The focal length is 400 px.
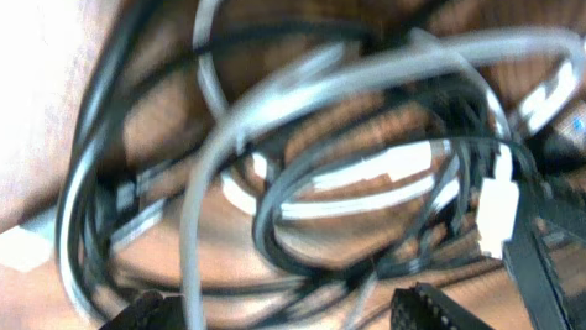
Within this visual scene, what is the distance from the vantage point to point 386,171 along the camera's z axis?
0.137 m

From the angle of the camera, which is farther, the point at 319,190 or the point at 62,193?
the point at 319,190

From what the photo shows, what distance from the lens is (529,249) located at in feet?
0.428

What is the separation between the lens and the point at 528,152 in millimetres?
139

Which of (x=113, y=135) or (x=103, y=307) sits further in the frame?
(x=103, y=307)

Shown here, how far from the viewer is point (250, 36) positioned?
83mm

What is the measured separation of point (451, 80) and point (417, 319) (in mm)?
62

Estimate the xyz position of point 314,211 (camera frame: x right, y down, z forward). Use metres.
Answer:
(0.008, 0.017, 0.144)

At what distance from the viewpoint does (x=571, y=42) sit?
113 millimetres

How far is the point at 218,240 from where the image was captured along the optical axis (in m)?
0.141

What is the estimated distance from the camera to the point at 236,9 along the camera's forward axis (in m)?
0.077

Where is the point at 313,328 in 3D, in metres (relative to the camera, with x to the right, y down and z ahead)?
(0.012, 0.100, 0.247)

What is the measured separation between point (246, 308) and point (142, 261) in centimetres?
7.8

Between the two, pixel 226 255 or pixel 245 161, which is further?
pixel 226 255

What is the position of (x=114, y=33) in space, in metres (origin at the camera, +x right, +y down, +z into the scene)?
(-0.033, -0.024, 0.074)

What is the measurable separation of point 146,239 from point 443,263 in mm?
154

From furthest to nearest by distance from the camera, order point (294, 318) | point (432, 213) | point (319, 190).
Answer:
point (294, 318) > point (432, 213) > point (319, 190)

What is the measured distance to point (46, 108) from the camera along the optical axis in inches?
3.21

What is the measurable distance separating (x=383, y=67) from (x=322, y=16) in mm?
21

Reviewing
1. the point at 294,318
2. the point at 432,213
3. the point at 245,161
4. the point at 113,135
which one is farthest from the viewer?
the point at 294,318

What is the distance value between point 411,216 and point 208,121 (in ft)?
0.340

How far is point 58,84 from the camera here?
0.257 feet

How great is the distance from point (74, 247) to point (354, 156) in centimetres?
8.4
